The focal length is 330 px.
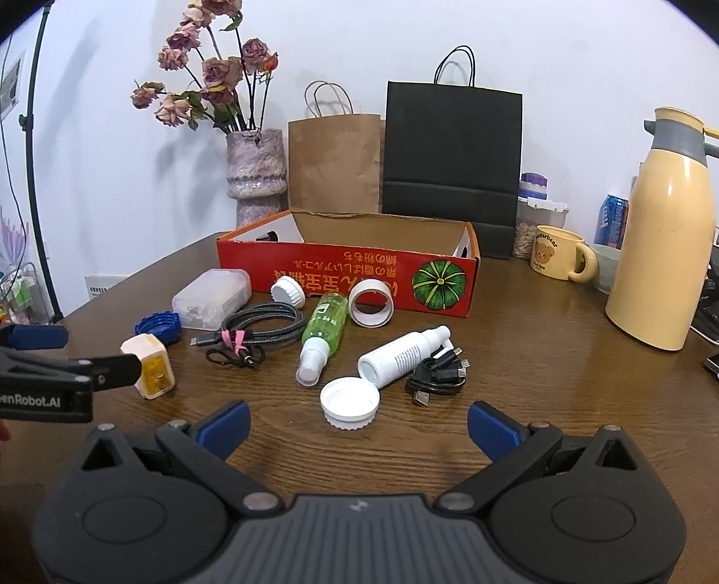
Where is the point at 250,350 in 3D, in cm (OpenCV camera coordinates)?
(-9.9, 2.4, 28.7)

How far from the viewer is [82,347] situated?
296 mm

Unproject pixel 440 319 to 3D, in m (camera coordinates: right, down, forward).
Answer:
(0.087, -0.005, 0.362)

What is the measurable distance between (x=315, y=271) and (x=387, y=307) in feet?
0.33

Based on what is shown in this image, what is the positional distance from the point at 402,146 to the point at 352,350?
426 mm

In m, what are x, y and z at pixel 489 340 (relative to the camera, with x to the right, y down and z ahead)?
(0.132, 0.016, 0.326)

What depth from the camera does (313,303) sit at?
390 millimetres

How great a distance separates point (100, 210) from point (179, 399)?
3.537 ft

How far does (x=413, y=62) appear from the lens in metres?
0.54

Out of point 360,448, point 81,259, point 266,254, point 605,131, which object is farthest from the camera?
point 81,259

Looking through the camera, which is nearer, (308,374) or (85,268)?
(308,374)

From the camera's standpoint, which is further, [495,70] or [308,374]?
[495,70]

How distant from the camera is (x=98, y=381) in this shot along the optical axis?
0.425 ft

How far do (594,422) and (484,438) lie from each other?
0.17 m

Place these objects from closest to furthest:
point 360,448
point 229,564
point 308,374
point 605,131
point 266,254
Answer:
point 229,564
point 360,448
point 308,374
point 266,254
point 605,131

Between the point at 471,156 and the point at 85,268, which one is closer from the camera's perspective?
the point at 471,156

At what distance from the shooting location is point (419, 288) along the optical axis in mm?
362

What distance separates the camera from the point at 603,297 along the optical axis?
1.450ft

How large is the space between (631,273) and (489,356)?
243 millimetres

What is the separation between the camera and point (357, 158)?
60.6 cm

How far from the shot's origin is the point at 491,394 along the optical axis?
25.2 centimetres

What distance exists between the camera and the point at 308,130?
2.011 ft

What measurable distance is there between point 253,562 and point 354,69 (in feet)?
2.59
